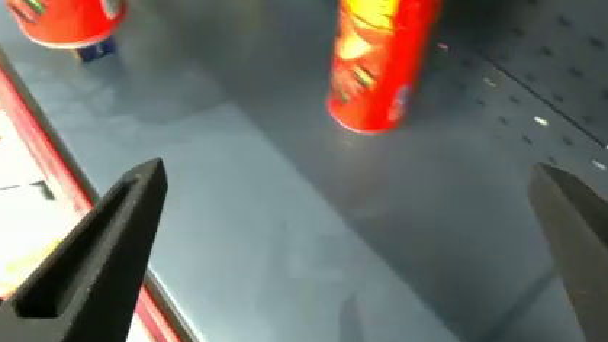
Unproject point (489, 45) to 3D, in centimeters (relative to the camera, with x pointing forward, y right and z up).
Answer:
(37.0, 14.6, 9.8)

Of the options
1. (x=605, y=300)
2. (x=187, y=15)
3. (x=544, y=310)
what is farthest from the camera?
(x=187, y=15)

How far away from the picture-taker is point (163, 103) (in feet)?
1.36

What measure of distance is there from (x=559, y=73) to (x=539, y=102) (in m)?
0.03

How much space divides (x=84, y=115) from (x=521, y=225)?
0.37 meters

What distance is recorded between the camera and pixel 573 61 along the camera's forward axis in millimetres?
322

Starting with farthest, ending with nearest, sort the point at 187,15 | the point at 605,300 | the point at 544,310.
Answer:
the point at 187,15 > the point at 544,310 > the point at 605,300

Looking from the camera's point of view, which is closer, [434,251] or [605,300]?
[605,300]

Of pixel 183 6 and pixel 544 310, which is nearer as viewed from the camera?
pixel 544 310

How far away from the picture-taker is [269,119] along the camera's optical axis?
0.41 metres

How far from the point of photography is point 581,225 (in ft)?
0.32

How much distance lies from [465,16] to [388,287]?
0.718 feet

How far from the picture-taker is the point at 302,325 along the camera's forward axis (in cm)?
31.9

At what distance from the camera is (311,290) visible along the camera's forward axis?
33.2cm

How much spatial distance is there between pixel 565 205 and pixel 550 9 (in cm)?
26.3

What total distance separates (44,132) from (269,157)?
0.19 m

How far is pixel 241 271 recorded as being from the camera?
13.33 inches

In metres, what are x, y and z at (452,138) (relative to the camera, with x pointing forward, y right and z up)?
(0.405, 0.127, 0.028)

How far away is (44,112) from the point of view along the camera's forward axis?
405mm

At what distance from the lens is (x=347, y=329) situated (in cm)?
31.8

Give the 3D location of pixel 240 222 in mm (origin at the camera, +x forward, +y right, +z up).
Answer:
(359, -48, -39)

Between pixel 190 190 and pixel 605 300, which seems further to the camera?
pixel 190 190

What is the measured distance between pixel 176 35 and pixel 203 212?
188mm
